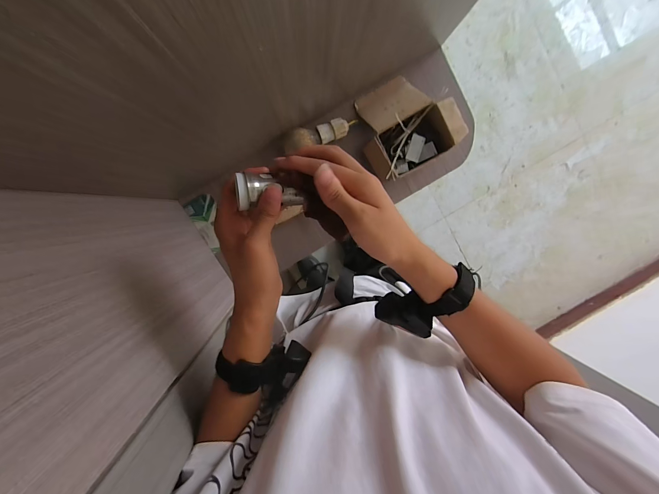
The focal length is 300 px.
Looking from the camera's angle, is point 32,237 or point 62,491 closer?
point 62,491

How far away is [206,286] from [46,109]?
0.33 metres

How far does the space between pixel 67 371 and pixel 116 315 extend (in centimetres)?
8.0

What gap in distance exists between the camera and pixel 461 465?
0.690ft

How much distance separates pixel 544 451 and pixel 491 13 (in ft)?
6.32

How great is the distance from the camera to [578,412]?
27.2 cm

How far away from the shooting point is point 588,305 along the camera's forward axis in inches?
67.94

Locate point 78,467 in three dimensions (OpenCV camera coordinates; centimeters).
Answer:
(-17.2, 15.1, 20.5)

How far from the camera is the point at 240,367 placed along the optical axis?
31.5cm

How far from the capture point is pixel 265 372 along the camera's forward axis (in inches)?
12.99

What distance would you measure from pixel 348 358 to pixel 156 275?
0.920 ft

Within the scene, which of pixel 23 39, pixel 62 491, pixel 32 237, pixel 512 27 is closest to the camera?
pixel 23 39

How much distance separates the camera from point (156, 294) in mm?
384

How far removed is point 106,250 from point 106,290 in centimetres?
5.9

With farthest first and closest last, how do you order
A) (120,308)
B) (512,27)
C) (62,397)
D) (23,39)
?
(512,27) → (120,308) → (62,397) → (23,39)

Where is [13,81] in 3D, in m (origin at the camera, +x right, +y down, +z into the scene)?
(-0.187, -0.098, 0.176)

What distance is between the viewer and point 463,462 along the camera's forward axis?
212mm

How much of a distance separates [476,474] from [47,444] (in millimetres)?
286

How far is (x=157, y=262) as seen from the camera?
42.4 centimetres

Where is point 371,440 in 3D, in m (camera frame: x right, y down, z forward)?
(0.034, 0.156, 0.239)

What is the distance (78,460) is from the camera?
206 millimetres

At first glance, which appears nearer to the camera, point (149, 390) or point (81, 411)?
point (81, 411)
